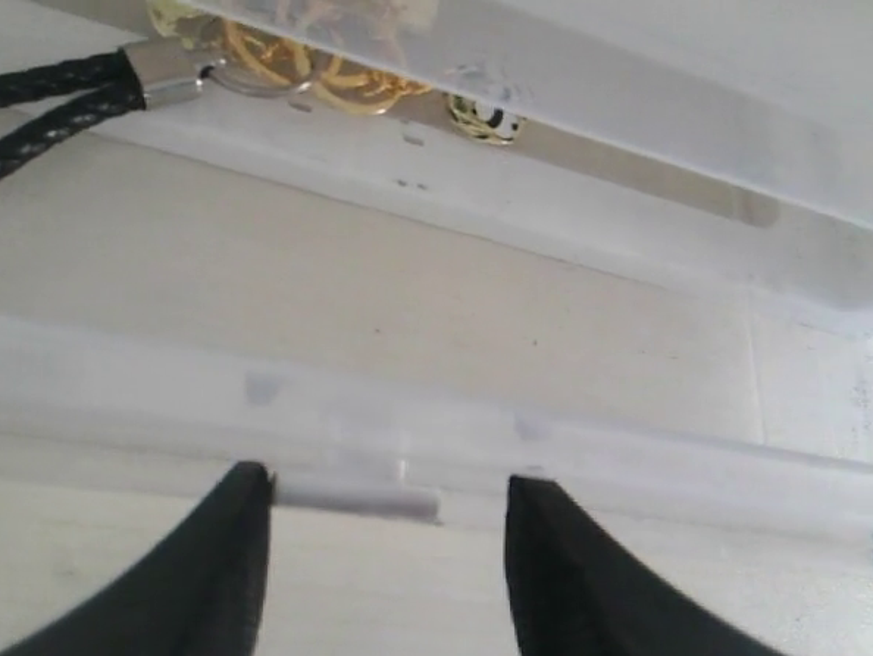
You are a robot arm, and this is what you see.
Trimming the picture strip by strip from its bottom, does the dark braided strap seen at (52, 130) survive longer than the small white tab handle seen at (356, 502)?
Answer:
yes
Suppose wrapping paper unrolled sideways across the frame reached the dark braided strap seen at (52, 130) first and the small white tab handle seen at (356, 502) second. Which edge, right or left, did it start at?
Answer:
left
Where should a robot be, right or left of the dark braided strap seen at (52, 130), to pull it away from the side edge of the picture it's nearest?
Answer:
right
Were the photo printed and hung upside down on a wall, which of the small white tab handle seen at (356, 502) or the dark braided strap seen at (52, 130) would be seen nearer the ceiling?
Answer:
the small white tab handle
